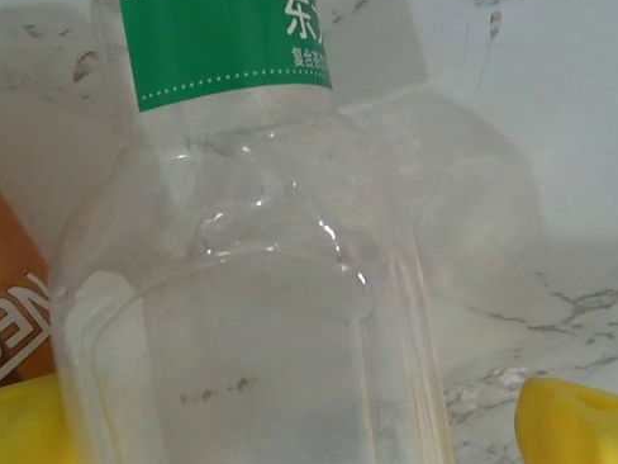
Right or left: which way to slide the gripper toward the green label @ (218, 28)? left
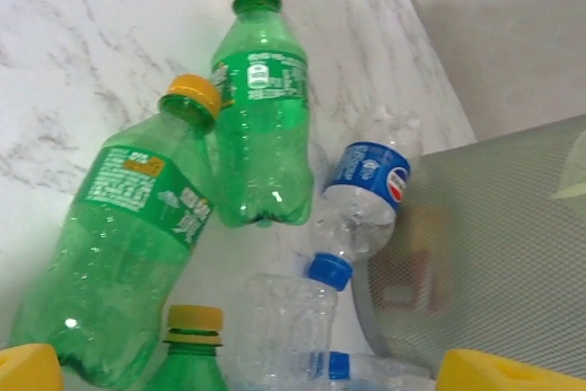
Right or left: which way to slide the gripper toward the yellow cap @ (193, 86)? left
